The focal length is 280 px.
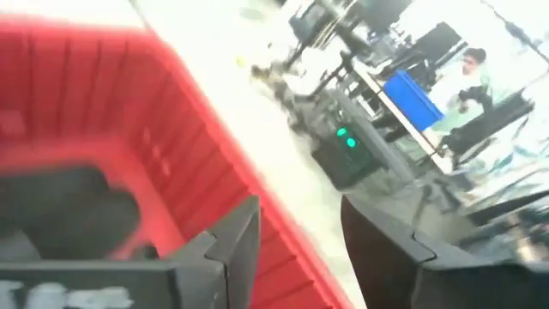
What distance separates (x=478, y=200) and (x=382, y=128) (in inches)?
60.05

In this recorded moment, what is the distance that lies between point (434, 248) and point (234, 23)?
11.536 ft

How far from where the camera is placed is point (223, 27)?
9.676 ft

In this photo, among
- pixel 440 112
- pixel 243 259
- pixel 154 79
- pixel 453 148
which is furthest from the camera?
pixel 453 148

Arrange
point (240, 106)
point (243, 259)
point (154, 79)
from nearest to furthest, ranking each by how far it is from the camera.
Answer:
point (243, 259)
point (154, 79)
point (240, 106)

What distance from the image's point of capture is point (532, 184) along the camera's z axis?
283.8cm

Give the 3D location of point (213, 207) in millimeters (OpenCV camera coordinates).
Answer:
(-86, 69, 382)

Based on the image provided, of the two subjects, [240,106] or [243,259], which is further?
[240,106]

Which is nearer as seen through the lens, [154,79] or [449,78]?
[154,79]

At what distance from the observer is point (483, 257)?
2.612 meters

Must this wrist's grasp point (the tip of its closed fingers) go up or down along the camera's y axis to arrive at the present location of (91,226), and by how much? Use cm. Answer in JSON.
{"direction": "down", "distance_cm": 6.4}

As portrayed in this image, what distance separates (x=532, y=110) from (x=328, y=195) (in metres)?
2.117

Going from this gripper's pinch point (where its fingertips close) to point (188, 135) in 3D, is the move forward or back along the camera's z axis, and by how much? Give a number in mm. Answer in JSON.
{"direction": "forward", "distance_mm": 266}

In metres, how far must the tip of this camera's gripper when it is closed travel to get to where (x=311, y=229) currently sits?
2.035

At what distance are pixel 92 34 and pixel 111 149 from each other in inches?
7.79

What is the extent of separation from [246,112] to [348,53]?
132.8 cm

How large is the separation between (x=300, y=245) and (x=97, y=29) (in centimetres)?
33.4

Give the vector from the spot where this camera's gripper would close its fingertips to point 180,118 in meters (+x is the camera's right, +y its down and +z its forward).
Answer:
(-0.139, -0.070, 0.267)

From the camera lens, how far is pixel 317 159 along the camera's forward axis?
2.677 m

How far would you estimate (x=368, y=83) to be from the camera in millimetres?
2744

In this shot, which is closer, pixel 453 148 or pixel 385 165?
pixel 385 165

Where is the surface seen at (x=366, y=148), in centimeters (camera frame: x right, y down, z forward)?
(81.3, -7.6, 250.1)

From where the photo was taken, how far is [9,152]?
35.9 cm

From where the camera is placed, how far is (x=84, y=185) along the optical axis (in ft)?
1.190

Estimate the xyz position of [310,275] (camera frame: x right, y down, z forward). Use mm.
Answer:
(38, 132, 308)

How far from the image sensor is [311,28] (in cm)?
303.6

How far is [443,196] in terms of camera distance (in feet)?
12.056
